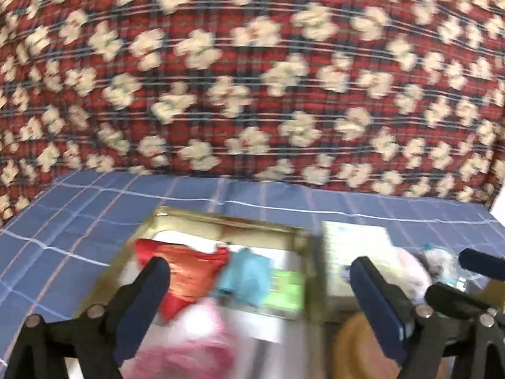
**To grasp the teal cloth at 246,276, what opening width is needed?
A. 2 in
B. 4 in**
A.

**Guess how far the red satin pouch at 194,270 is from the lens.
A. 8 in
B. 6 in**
A.

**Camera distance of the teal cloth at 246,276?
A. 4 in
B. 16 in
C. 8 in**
C.

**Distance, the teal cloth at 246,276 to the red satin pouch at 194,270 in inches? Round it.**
2 in

